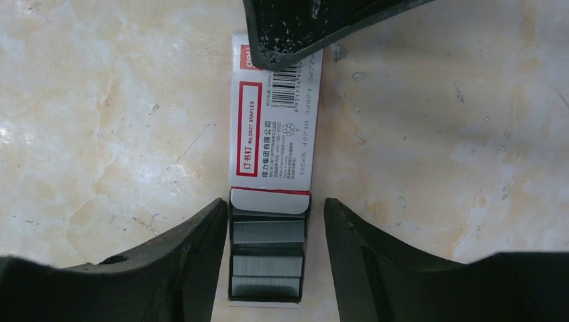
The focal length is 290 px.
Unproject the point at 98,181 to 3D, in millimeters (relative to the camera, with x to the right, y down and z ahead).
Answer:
(-94, 9, 145)

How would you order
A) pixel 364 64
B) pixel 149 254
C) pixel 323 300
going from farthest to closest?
pixel 323 300 > pixel 364 64 > pixel 149 254

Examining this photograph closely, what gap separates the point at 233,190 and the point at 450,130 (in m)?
0.114

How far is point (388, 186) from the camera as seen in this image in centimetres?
15.3

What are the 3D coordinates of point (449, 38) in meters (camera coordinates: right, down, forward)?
(0.078, -0.059, 0.136)

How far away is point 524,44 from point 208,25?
0.492ft

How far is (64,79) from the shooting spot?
132 mm

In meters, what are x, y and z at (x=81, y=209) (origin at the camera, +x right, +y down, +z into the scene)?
(-0.105, 0.024, 0.148)

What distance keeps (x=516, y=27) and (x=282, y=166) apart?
129 millimetres

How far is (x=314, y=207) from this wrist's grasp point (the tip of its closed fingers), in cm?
2.1

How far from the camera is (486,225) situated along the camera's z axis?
162 millimetres

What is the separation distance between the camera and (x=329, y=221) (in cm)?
13.2

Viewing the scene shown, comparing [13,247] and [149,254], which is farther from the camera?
[13,247]

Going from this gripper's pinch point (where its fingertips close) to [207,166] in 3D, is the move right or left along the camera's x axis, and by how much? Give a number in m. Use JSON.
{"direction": "left", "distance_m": 0.035}

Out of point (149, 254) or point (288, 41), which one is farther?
point (288, 41)

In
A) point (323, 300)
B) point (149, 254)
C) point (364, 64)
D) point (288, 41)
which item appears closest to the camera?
point (149, 254)

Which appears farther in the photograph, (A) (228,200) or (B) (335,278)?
(A) (228,200)

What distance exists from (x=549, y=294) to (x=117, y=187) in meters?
0.161

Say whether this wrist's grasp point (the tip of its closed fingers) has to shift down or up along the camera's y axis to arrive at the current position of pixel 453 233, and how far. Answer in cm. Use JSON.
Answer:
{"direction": "down", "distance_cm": 2.0}

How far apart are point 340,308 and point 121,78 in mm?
138

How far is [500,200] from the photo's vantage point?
0.522ft

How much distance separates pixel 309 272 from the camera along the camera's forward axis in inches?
6.47

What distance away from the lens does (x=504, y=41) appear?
0.137m

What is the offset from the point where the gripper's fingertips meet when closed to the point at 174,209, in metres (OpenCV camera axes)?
(-0.053, 0.004, 0.002)

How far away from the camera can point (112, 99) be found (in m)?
0.135

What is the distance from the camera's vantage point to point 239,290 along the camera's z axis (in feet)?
0.506

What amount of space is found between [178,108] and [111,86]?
3.2 centimetres
